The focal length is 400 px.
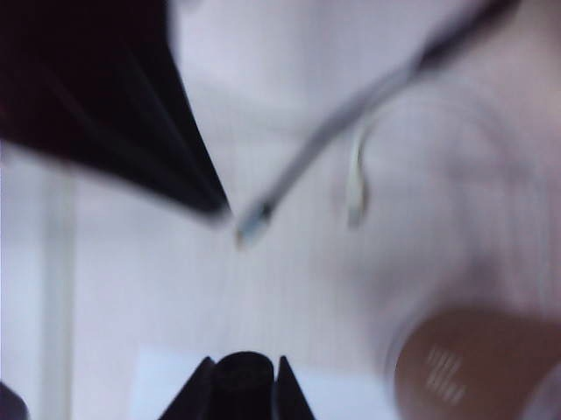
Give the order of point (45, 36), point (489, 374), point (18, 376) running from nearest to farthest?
point (45, 36) < point (489, 374) < point (18, 376)

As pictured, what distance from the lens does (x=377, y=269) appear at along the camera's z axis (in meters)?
0.280

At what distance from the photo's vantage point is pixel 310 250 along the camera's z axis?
28.0 cm

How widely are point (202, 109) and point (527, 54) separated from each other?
0.245 m

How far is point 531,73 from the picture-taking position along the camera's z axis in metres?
0.299

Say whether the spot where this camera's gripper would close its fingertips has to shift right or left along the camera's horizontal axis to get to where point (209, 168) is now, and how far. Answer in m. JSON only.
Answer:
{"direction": "left", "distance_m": 0.022}

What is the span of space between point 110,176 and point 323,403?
204 millimetres

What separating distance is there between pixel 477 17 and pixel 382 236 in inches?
7.11

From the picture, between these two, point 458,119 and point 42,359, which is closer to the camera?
point 42,359

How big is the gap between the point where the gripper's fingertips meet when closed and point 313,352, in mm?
189

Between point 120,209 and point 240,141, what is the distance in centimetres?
9.6

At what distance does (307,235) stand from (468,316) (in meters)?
0.113

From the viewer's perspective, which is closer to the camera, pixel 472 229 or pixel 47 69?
pixel 47 69

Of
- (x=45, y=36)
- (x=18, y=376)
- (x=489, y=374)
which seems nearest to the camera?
(x=45, y=36)

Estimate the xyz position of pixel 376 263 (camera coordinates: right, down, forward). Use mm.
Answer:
(64, 39, 281)

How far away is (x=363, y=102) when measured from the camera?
292 millimetres

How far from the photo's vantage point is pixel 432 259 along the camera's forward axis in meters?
0.283

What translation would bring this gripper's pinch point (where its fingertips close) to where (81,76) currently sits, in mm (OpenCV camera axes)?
(-54, -78, 28)

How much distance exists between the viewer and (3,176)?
10.85 inches

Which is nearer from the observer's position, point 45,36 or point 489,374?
point 45,36

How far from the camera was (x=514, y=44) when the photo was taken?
301mm

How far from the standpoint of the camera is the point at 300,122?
28.8 centimetres

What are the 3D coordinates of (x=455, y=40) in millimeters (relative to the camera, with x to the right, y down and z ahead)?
(126, -125, 298)

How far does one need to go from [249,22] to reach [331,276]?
0.637ft

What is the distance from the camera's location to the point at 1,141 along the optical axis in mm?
139

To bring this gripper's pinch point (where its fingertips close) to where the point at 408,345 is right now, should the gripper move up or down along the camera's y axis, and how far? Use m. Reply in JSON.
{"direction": "down", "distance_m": 0.045}

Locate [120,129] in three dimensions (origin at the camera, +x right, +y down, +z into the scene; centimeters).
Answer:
(-5.6, -2.7, 13.6)
